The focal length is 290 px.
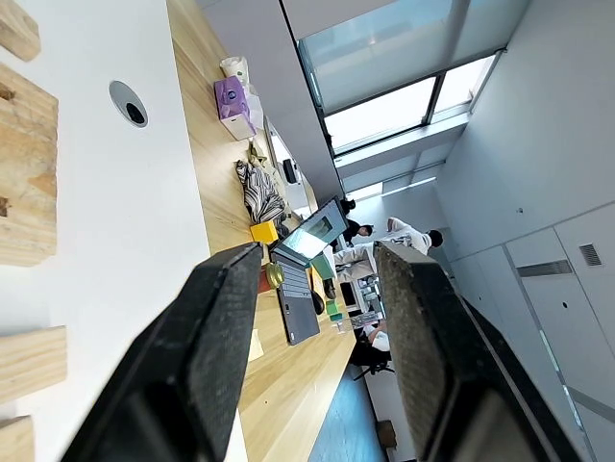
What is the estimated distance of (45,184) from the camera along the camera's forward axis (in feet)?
0.700

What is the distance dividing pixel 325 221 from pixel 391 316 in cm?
76.8

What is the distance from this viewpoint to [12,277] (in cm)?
19.1

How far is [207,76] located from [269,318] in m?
0.605

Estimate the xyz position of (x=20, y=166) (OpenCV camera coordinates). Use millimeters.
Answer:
(-190, -50, 188)

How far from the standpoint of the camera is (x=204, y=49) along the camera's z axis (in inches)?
29.84

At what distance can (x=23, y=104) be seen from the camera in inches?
7.97

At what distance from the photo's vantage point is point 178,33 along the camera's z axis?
24.74 inches

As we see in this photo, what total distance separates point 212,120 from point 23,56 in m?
0.455

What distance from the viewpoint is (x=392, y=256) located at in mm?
83

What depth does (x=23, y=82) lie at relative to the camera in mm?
213

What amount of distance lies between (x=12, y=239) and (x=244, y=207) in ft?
1.696

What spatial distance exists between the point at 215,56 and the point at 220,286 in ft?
3.209

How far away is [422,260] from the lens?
74 mm

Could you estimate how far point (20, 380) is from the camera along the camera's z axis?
167mm

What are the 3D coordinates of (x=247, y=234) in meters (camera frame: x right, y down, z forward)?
(-0.147, -0.020, 0.669)

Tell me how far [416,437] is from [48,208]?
0.271 m

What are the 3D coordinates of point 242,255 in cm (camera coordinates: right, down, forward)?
(-2.0, 0.4, 8.5)
